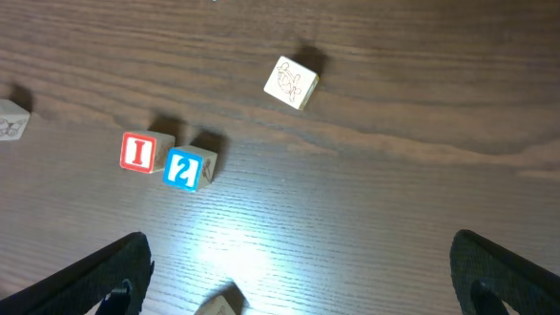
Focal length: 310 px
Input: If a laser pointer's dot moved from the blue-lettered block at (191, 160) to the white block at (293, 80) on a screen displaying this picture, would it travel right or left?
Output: right
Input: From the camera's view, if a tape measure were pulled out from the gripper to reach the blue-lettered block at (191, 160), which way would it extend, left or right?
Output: left
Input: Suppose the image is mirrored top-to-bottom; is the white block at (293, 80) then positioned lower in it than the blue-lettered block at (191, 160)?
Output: yes
